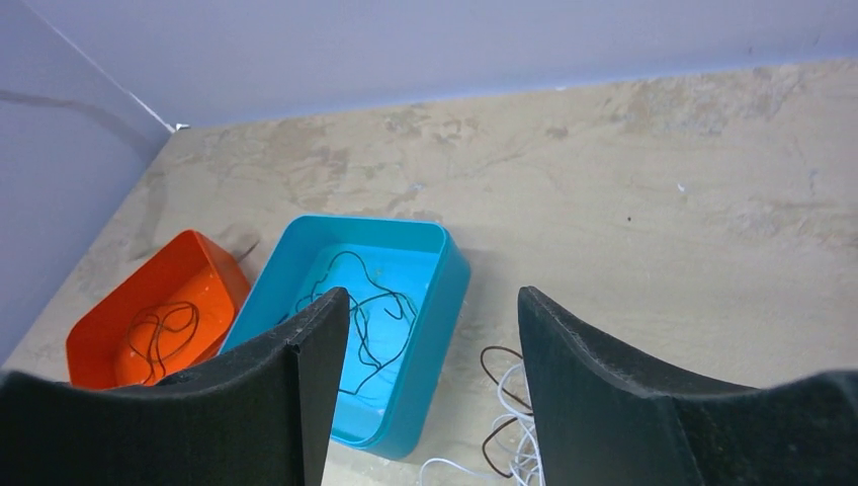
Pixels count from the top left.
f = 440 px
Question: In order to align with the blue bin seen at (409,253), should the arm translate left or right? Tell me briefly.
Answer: To grasp the blue bin seen at (409,253), the jaws have to slide left.

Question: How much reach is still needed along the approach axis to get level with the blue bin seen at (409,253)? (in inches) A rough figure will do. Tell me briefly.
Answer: The approach-axis offset between the TCP and the blue bin seen at (409,253) is 7 inches.

